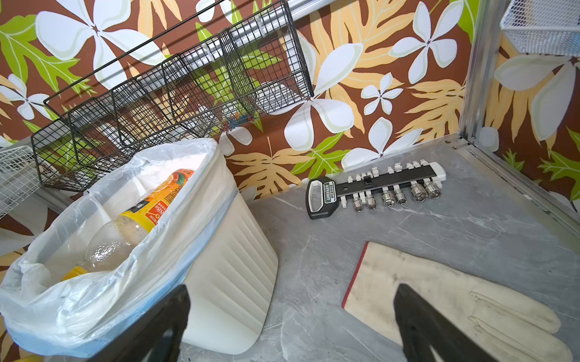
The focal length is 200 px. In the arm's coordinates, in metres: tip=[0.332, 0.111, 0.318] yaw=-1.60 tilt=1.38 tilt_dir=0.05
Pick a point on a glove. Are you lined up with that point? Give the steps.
Glove: pixel (408, 266)
Going straight down, the gripper lands: below the picture
Error right in the picture ≈ 0.105 m
Error up in the picture ≈ 0.142 m
Picture right, in the arm's axes = (cos(yaw), sin(yaw)) = (cos(-1.60), sin(-1.60)) = (-0.029, -1.000)
Picture up, in the arm's axes = (-sin(yaw), cos(yaw)) = (1.000, -0.029)
Move = error right × picture right + error up × picture up = 0.105 × (-0.029, -1.000) + 0.142 × (1.000, -0.029) = (0.139, -0.109) m
Target = tip + move = (0.332, 0.111) + (0.139, -0.109) = (0.471, 0.002) m
Distance to move = √(0.139² + (-0.109)²) = 0.177 m
Lined up (within 0.02 m)? 0.177 ≥ 0.02, so no
